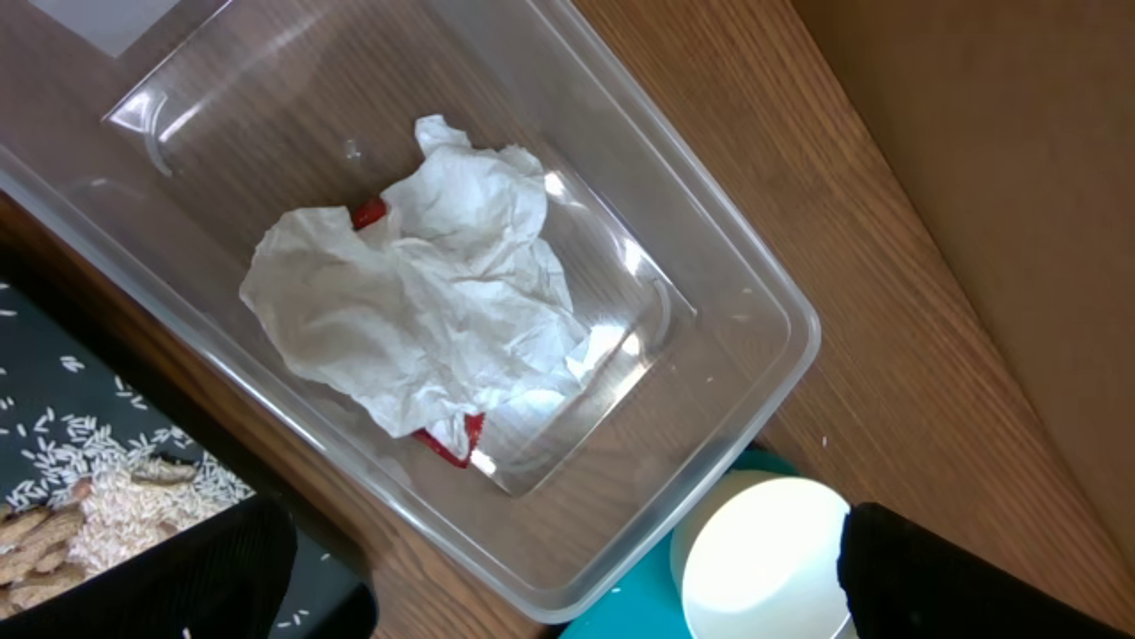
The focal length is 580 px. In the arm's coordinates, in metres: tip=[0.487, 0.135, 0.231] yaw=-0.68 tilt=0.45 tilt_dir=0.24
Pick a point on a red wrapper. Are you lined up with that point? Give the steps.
Red wrapper: at (453, 441)
Where the gripper would land: (458, 353)
Offset right in the picture ≈ -0.003 m
Offset up in the picture ≈ -0.042 m
Picture right, in the arm's axes = (cos(yaw), sin(yaw)) = (cos(-0.68), sin(-0.68)) = (0.778, -0.629)
Picture up, in the arm's axes = (-sin(yaw), cos(yaw)) = (0.629, 0.778)
Move = offset right * picture right + offset up * picture up = -0.003 * (0.778, -0.629) + (-0.042) * (0.629, 0.778) = (-0.029, -0.031) m
Goal = tip + move = (0.487, 0.135) + (-0.029, -0.031) = (0.458, 0.104) m
Distance to move = sqrt((-0.029)^2 + (-0.031)^2) = 0.042 m
Lined up (within 0.02 m)? 0.042 >= 0.02, so no
